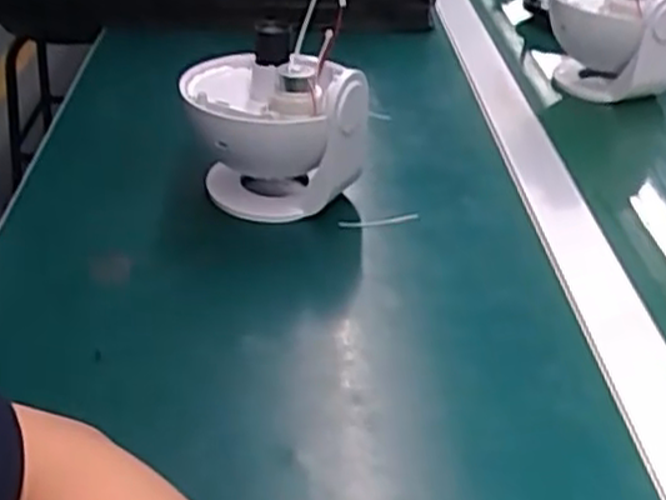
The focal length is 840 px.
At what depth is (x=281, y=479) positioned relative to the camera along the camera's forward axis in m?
0.380

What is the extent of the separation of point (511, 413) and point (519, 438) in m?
0.019

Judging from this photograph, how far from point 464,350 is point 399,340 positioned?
35 millimetres

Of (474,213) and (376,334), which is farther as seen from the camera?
(474,213)

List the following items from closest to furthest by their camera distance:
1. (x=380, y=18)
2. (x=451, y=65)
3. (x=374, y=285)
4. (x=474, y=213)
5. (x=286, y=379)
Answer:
(x=286, y=379) → (x=374, y=285) → (x=474, y=213) → (x=451, y=65) → (x=380, y=18)

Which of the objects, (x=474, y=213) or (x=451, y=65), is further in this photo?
(x=451, y=65)

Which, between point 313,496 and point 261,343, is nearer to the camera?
point 313,496

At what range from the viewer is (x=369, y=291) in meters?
0.499

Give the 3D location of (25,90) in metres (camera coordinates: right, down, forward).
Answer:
(-0.668, -0.347, 1.819)

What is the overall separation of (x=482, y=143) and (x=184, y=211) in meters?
0.236

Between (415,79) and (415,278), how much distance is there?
237mm

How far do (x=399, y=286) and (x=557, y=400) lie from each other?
0.381 ft

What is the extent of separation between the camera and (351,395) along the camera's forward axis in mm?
417

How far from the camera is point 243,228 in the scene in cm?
55.6

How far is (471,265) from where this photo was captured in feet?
1.701

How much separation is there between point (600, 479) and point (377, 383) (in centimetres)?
11.3

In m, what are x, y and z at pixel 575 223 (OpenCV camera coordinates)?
(0.221, -0.025, 0.778)

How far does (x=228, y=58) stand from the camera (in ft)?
1.901

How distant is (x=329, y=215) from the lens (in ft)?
1.826

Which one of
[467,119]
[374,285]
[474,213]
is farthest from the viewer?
[467,119]

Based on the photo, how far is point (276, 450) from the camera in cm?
39.3

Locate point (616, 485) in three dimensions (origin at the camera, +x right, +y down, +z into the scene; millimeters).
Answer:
(126, 104, 378)

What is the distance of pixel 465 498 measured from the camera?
36.6 centimetres
